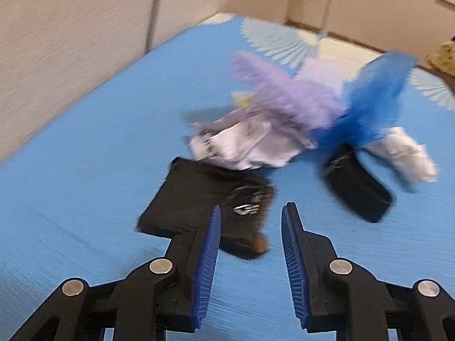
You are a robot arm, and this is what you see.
> Is the black pouch more than 2.3 cm in width? Return a boolean.
True
> Say the depth of the black wrapper. (Unit: centimeters)
19.5 cm
> Any idea how far the black wrapper at (200, 203) is from the black pouch at (357, 186) in centimeters?
11.6 cm
